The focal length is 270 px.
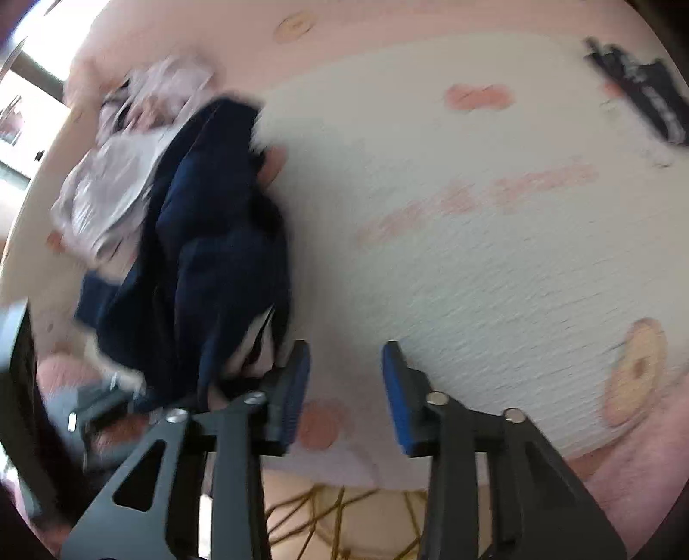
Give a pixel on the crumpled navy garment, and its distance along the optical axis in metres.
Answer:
[207,267], 0.109 metres

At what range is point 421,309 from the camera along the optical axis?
11.6cm

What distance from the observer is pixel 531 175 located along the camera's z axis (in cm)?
10.9

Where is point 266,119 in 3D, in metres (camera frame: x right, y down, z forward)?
(-0.072, -0.156, 0.207)

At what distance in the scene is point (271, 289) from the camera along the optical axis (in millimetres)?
126

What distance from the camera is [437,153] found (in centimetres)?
13.3

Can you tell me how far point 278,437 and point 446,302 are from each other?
0.087 m

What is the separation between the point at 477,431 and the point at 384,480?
6.0 cm

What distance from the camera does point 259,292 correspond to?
0.119 m

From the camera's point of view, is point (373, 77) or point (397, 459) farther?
point (373, 77)

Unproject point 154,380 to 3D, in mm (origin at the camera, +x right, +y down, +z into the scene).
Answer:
(-109, 54, 118)

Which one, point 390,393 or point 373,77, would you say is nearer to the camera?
point 390,393

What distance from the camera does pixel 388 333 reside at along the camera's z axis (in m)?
0.119

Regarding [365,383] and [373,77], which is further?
[373,77]

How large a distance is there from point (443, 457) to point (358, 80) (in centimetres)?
25.2

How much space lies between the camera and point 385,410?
11.0cm

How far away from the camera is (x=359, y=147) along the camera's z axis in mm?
155

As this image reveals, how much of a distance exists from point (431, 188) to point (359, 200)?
0.041 meters
